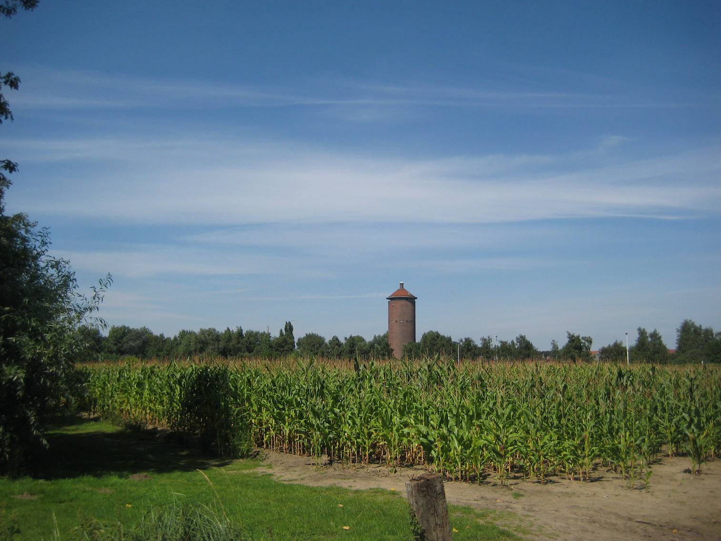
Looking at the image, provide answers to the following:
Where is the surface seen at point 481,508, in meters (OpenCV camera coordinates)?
(1.94, 3.81, 8.39)

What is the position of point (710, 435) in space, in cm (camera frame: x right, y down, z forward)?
(739, 349, 1109)

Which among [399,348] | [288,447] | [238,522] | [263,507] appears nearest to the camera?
[238,522]

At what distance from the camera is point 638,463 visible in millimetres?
11200

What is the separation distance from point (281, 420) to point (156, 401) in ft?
21.0

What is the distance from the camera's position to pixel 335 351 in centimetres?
4867

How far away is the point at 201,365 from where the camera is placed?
16.8 m

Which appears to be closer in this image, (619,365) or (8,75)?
(8,75)

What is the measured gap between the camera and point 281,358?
18580 millimetres

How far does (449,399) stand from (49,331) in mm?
8201

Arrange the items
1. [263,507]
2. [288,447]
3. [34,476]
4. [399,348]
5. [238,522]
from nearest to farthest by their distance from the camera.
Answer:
[238,522] < [263,507] < [34,476] < [288,447] < [399,348]

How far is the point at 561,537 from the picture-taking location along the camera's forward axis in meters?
6.97

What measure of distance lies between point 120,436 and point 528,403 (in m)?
13.2

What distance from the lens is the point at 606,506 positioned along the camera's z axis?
840 cm

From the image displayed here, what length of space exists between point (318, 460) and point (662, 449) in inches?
333

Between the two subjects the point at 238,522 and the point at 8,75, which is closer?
the point at 238,522

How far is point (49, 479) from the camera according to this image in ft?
35.1

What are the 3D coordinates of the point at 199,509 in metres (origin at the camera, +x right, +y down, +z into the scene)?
(-1.30, 1.93, 4.22)

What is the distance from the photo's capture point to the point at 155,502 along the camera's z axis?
28.7ft

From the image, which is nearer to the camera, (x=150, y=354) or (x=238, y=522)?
(x=238, y=522)

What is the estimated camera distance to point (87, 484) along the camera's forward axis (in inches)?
409

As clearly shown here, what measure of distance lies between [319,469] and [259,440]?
3335 millimetres

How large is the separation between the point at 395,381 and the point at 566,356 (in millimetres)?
19159
